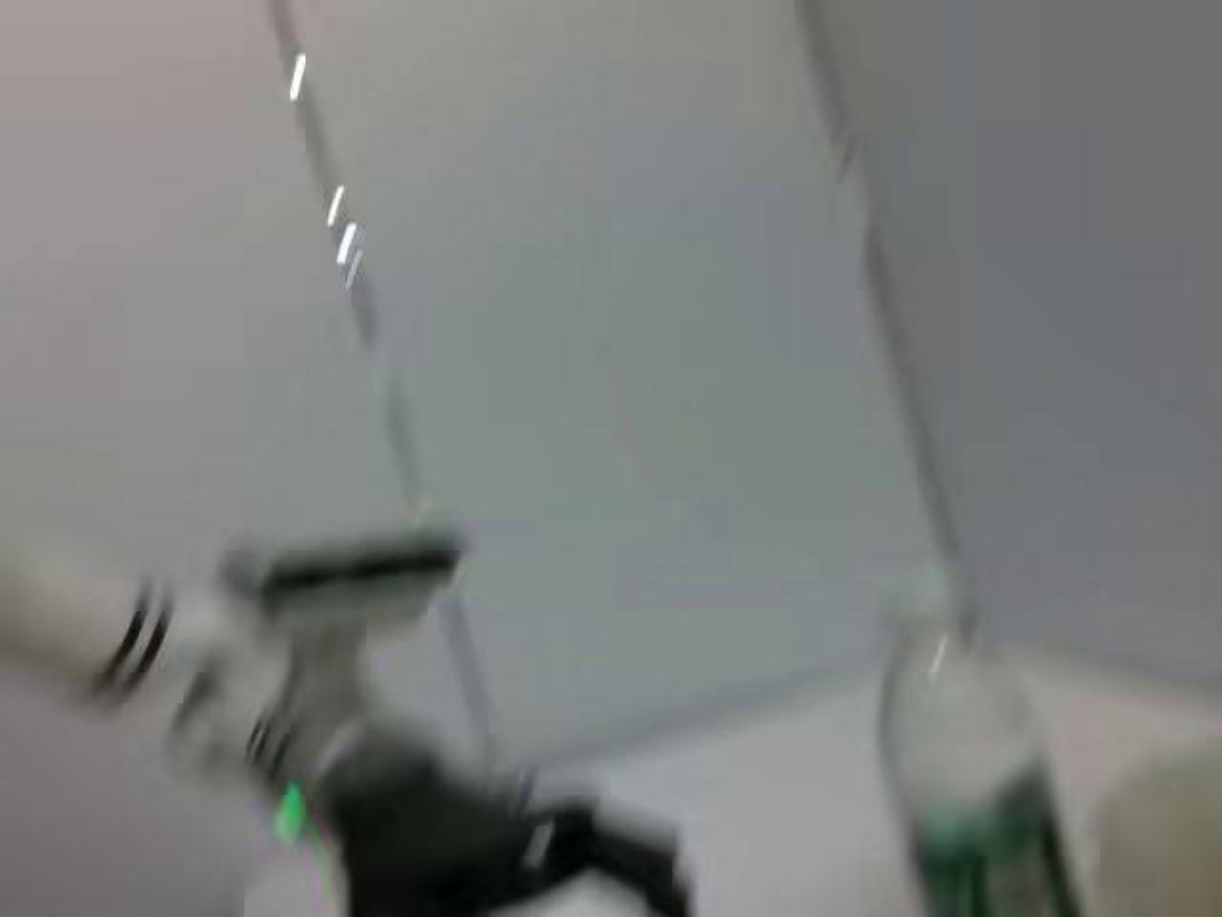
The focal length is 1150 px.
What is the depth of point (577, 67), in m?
0.887
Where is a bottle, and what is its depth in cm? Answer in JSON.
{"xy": [965, 768], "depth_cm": 42.2}
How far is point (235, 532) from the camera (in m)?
0.841
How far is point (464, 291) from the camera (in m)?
0.871
